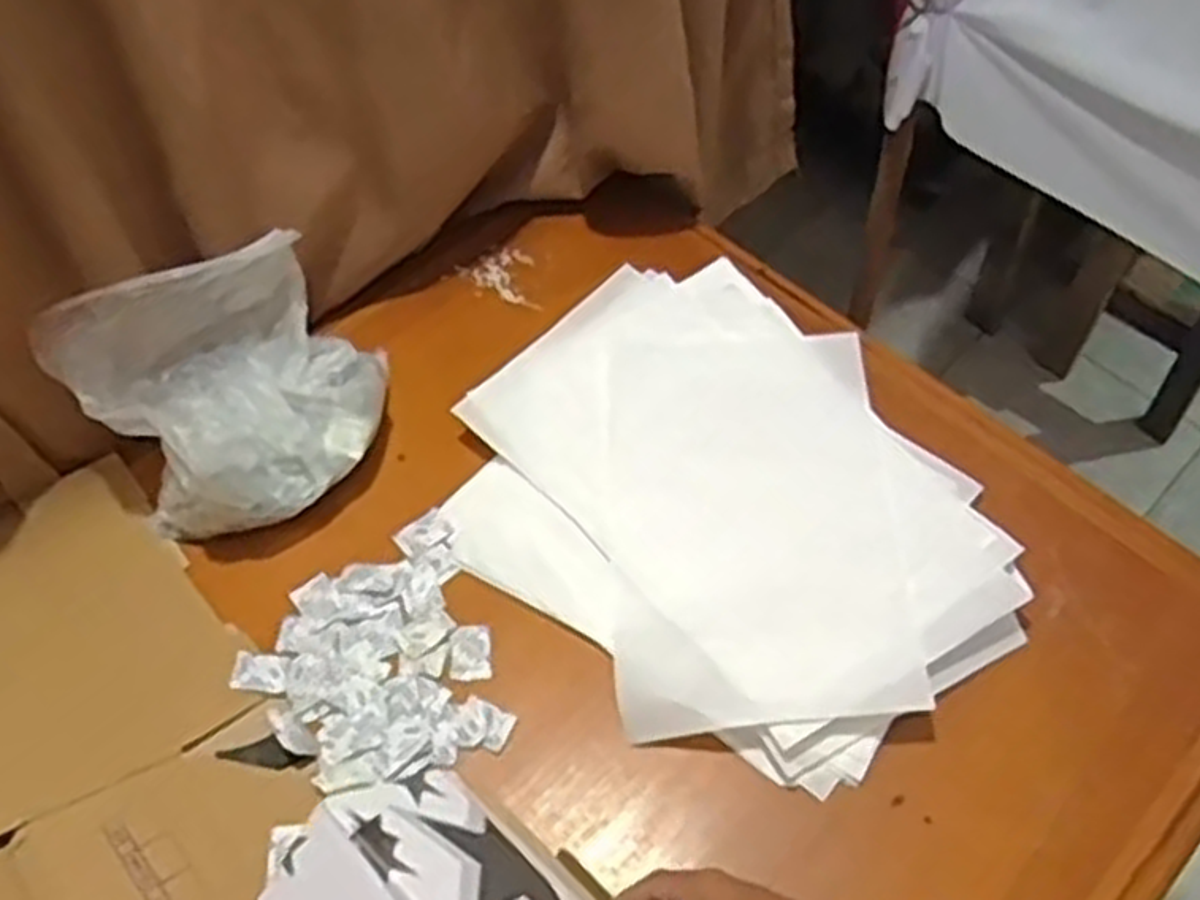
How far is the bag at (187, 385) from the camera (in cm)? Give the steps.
Opposite edges: (131, 279), (297, 516)
True size ≈ 21.4 cm
Size in pixels = √((297 − 131)² + (516 − 279)²) = 289 px
Focal length ≈ 1120 px
Depth = focal length × true size ÷ size in pixels = 1120 × 21.4 ÷ 289 = 82.9 cm
